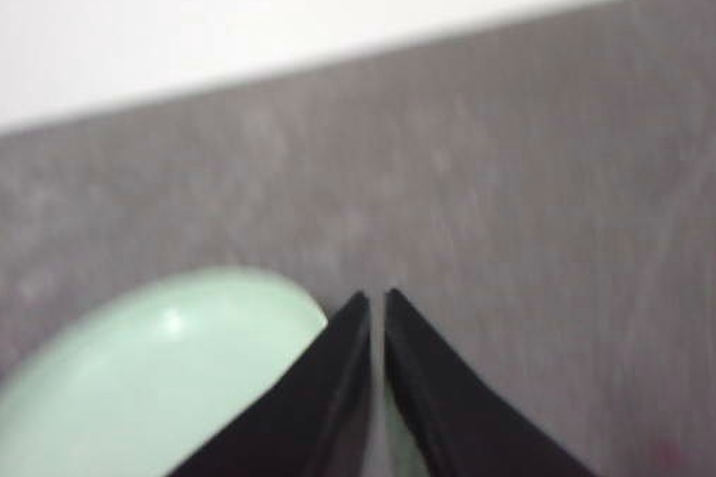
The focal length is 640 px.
Prompt: I'm the arm. In my wrist camera, how far is the green plate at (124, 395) above or below where I'm pointing, in inches? Answer in JSON. Positive means up.
Response: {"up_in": -7.1}

Prompt: side-to-side offset of the green plate from fingertips
[inches] Answer in JSON. Count right as positive.
Response: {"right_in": -5.5}

Prompt: How much reach is still needed along the approach axis to get level with the green plate, in inches? Answer in JSON.
Response: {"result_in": 7.2}

